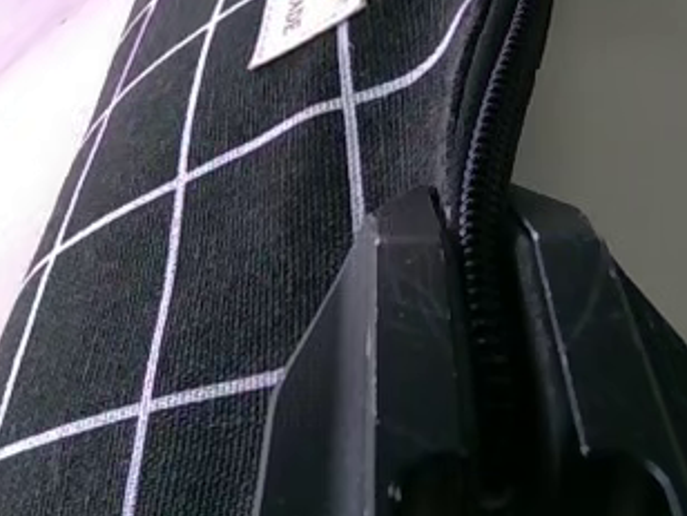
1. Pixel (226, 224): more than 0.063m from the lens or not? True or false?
True
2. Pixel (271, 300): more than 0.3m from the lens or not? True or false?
False
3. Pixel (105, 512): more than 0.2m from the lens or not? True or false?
False
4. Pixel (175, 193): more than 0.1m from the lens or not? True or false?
True
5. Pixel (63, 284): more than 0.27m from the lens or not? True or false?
False
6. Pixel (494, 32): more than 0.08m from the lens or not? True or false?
True
